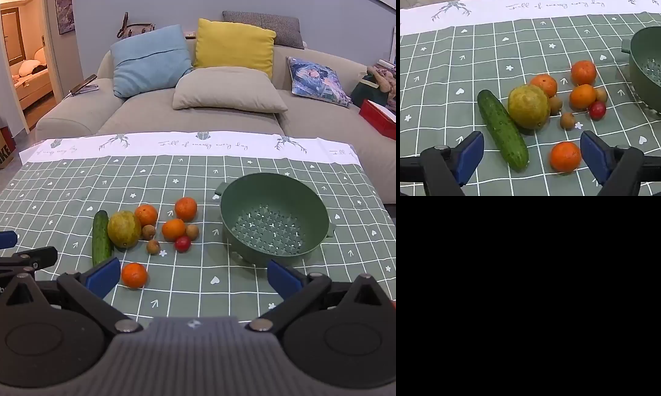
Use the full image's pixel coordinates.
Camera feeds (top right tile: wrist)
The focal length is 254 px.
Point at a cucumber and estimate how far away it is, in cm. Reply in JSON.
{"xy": [502, 129], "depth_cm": 35.3}
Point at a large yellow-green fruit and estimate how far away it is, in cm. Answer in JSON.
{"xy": [528, 106], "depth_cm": 35.9}
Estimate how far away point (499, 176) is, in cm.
33.2
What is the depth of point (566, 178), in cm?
33.1
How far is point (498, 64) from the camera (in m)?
0.50
